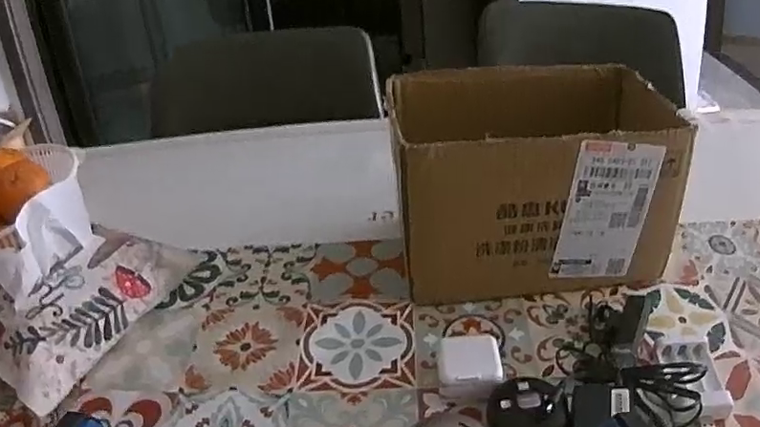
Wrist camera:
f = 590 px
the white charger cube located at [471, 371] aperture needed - 0.046 metres.
